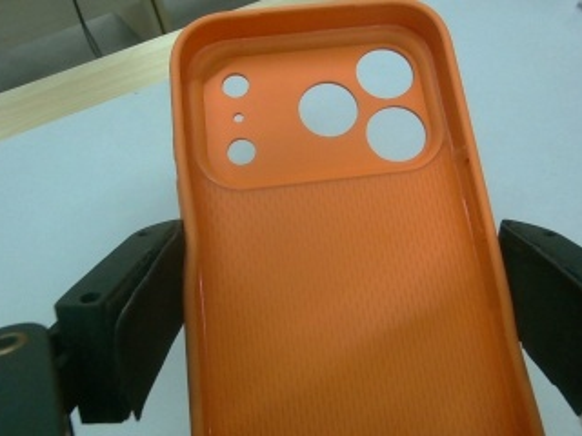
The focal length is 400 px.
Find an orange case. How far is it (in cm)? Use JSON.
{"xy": [351, 331], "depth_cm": 8.8}
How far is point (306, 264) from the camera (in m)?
0.09
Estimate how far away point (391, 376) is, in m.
0.09
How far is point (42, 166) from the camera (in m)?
0.25
